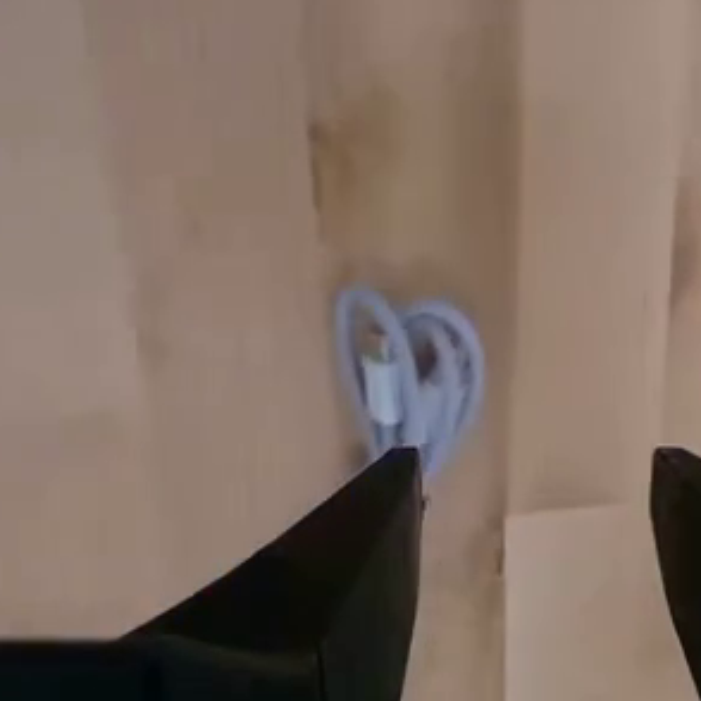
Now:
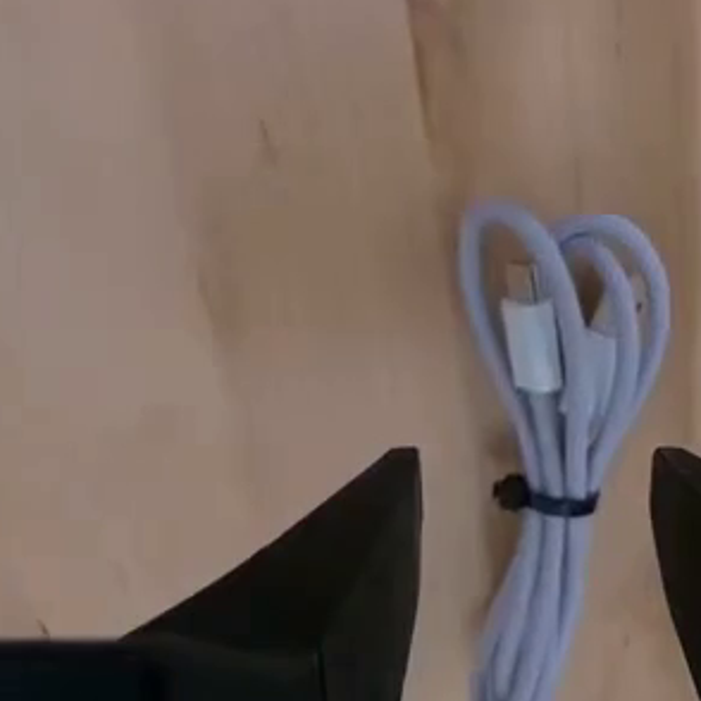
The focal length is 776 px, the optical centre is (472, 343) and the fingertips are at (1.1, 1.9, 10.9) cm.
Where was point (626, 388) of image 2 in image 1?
[448, 426]
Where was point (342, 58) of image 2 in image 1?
[256, 170]
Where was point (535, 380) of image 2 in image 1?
[384, 415]
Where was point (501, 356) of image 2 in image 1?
[361, 394]
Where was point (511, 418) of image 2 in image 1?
[365, 436]
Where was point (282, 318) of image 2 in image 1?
[194, 344]
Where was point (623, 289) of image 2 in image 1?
[449, 359]
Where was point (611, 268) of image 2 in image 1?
[442, 342]
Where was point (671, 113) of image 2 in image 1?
[498, 229]
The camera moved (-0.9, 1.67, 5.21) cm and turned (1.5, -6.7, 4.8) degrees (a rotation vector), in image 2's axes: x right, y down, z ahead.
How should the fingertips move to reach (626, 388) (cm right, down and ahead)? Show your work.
Match in image 1: (448, 426)
Lens distortion: small
Without the rotation = (448, 426) rotated by (-1.5, 6.7, -4.8) degrees = (547, 445)
Disparity in x = 547 - 626 = -79 px
Pixels from centre = 547 - 472 = 75 px
Depth = (focal length × move right - pixels from centre × move ahead) / disparity = (776 × (-0.9) - 75 × 5.21) / (-79) = (-698.4 - 390.75) / (-79) = -1089.15 / (-79) = 13.8 cm
Right of the camera = (x - centre x) × depth / focal length = (626 - 472) × 13.8 / 776 = 2.7 cm
Down from the camera = (y - centre y) × depth / focal length = (388 - 343) × 13.8 / 776 = 0.8 cm
From the fingertips = (right, down, depth) - fingertips = (2.7, 0.8, 13.8) - (1.1, 1.9, 10.9) = (1.6, -1.1, 2.9) cm
Between the fingers? no
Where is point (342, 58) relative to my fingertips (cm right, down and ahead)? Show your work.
Match in image 1: (256, 170)
Lens distortion: small
Without the rotation = (256, 170) rotated by (-1.5, 6.7, -4.8) degrees = (340, 210)
Disparity in y = 210 - 58 = 152 px
Pixels from centre = 210 - 343 = -133 px
Depth = (focal length × move down - pixels from centre × move ahead) / disparity = (776 × 1.67 - (-133) × 5.21) / 152 = (1295.92 - (-692.93)) / 152 = 1988.85 / 152 = 13.1 cm
Right of the camera = (x - centre x) × depth / focal length = (342 - 472) × 13.1 / 776 = -2.2 cm
Down from the camera = (y - centre y) × depth / focal length = (58 - 343) × 13.1 / 776 = -4.8 cm
From the fingertips = (right, down, depth) - fingertips = (-2.2, -4.8, 13.1) - (1.1, 1.9, 10.9) = (-3.3, -6.7, 2.2) cm
Between the fingers? no
